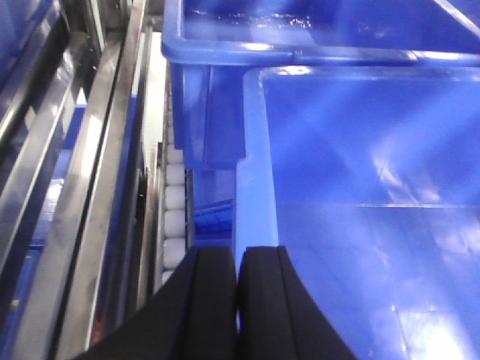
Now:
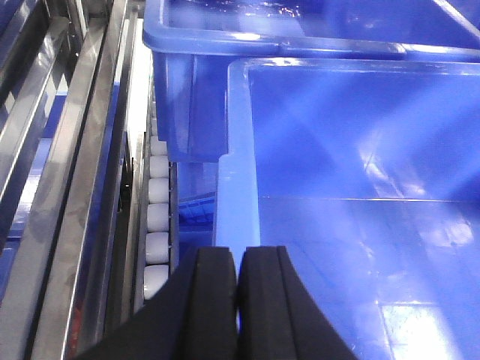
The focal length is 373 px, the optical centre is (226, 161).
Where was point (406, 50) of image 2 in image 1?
[417, 57]
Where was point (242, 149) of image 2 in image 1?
[259, 155]
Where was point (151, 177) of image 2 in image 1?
[167, 185]
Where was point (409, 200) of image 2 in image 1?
[424, 206]
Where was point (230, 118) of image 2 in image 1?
[247, 125]
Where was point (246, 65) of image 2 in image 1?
[260, 74]
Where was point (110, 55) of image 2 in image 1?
[127, 67]
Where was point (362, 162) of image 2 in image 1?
[376, 168]
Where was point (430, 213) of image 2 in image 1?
[444, 219]
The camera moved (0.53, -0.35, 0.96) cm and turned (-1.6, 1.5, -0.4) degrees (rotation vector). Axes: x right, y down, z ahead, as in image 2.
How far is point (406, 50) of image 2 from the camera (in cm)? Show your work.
In image 1: (417, 57)
Lens distortion: small
Without the rotation = (417, 57) rotated by (1.6, -1.5, 0.4) degrees = (407, 48)
Parallax in y = 48 - 50 = -2 px, too small to triangulate
Depth by eye: about 36.2 cm
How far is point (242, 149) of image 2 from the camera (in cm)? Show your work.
In image 1: (259, 155)
Lens distortion: small
Without the rotation = (259, 155) rotated by (1.6, -1.5, 0.4) degrees = (249, 145)
Parallax in x = 249 - 242 = 7 px, too small to triangulate
Depth by eye: about 23.4 cm
